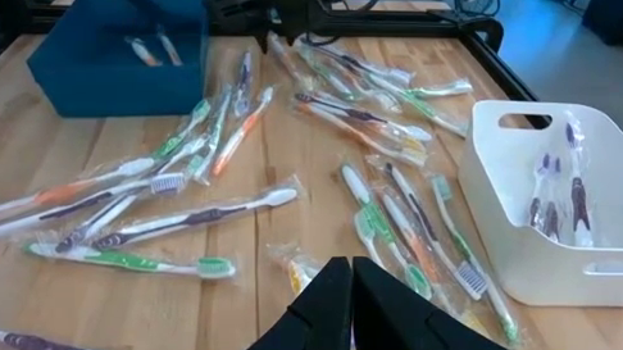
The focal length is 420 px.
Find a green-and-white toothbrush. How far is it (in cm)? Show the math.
Pixel: (212, 267)
Endpoints: (29, 252), (235, 270)
Span in the image = sqrt((235 - 29)^2 + (270 - 252)^2) = 207 px
Real span ≈ 17.2 cm
Distance = focal length * real span / span in the image = 420 * 17.2 / 207 = 34.9 cm
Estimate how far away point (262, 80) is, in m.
0.582
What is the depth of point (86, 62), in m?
0.576
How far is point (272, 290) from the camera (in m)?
0.334
